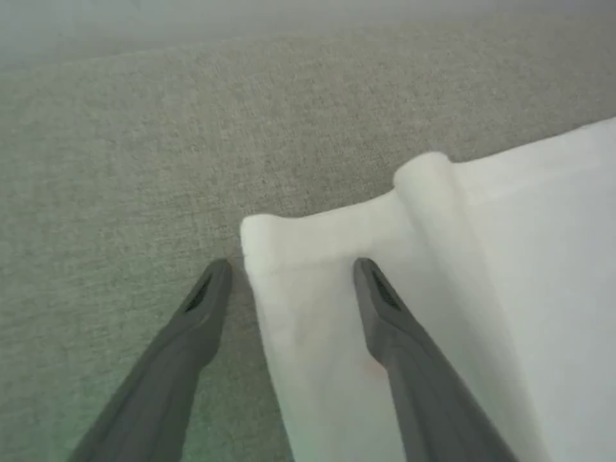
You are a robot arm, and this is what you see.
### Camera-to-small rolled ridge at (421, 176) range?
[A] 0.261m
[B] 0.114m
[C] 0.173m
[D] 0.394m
B

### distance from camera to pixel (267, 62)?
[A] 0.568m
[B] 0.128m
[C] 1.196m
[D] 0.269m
B

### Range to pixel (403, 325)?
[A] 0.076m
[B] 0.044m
A

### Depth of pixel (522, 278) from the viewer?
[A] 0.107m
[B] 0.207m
A

